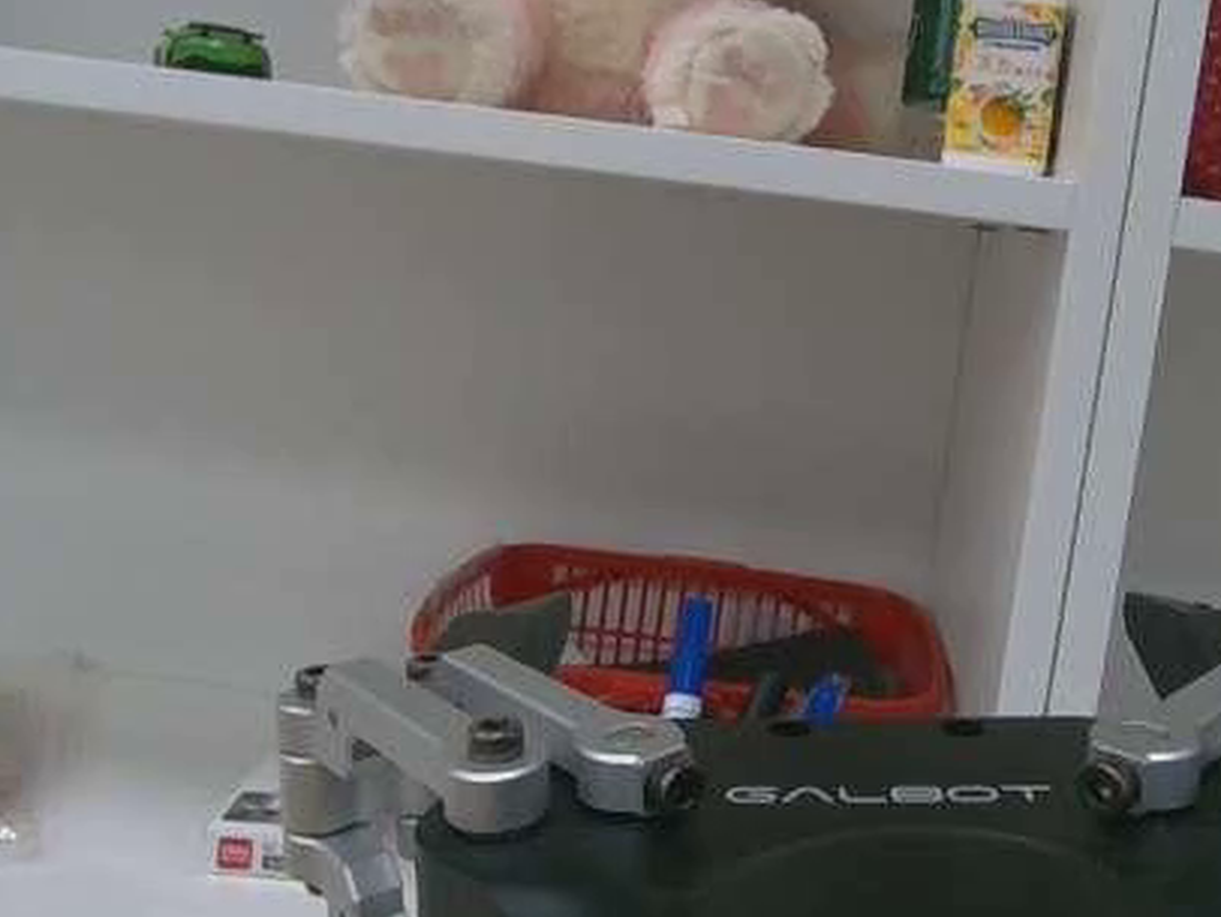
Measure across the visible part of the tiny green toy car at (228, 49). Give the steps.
True size ~ 4.1 cm
Edges: (162, 42), (269, 54)
Apparent size = sqrt((269 - 162)**2 + (54 - 42)**2) = 108 px
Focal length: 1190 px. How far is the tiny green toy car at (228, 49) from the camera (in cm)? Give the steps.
Distance = focal length * true size / apparent size = 1190 * 4.1 / 108 = 45.2 cm
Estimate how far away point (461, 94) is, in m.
0.473
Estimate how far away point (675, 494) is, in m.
0.695
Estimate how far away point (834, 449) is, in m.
0.691
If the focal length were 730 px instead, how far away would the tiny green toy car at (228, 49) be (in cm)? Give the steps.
Distance = focal length * true size / apparent size = 730 * 4.1 / 108 = 27.7 cm
